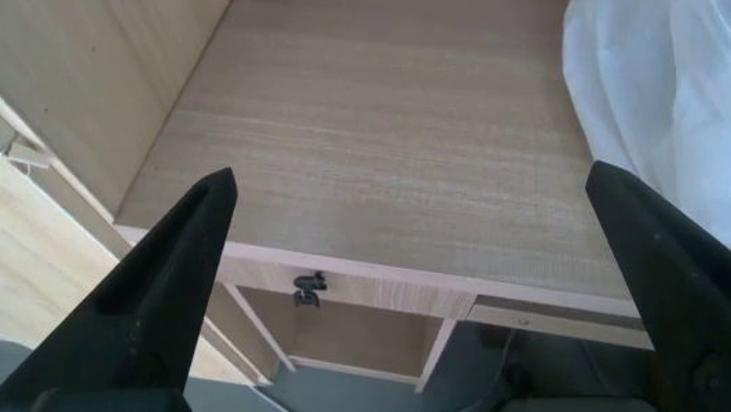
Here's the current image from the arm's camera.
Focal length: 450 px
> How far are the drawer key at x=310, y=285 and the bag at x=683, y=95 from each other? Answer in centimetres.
31.6 centimetres
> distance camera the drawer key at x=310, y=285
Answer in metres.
0.390 metres
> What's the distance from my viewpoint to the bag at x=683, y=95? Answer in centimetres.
31.1 centimetres
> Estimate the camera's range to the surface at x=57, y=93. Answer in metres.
0.292 metres
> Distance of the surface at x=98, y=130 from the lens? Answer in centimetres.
33.5 centimetres
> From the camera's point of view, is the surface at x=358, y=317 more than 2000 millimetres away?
No
